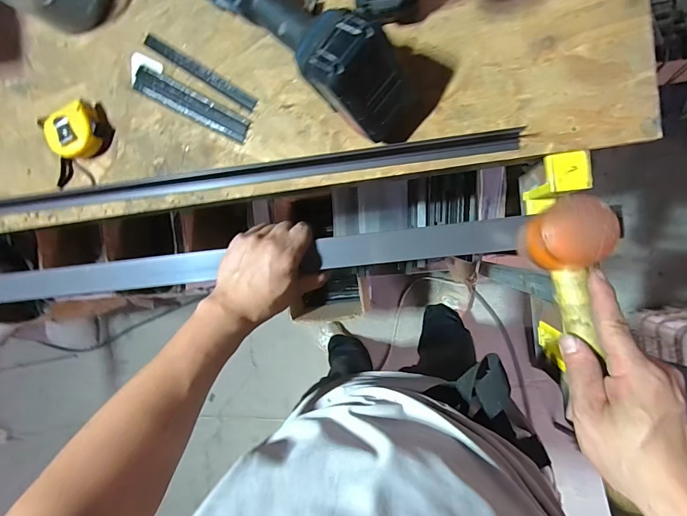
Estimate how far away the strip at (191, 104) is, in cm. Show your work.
Edge pixels: (135, 75), (247, 133)
Physical size ≈ 16.4 cm
Size in pixels = √((247 - 135)² + (133 - 75)²) = 126 px
Focal length ≈ 370 px
Distance = focal length · physical size / size in pixels = 370 · 16.4 / 126 = 48.2 cm
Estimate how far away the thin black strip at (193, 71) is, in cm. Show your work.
Edge pixels: (145, 36), (255, 107)
Physical size ≈ 16.8 cm
Size in pixels = √((255 - 145)² + (107 - 36)²) = 131 px
Distance = focal length · physical size / size in pixels = 370 · 16.8 / 131 = 47.5 cm
